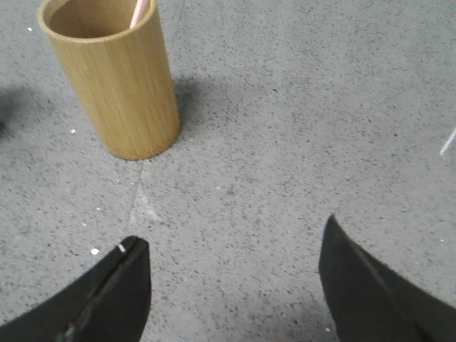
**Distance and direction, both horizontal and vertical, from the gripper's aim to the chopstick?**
Left by 6.6 cm, then up by 8.4 cm.

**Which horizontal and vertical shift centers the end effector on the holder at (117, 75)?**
Left by 8.0 cm, then up by 4.2 cm.

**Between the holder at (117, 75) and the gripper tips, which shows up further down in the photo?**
The gripper tips.

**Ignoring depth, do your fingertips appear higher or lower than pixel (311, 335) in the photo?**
Higher.

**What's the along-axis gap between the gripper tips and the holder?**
15.5 cm.

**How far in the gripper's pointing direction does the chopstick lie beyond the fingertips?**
18.0 cm.

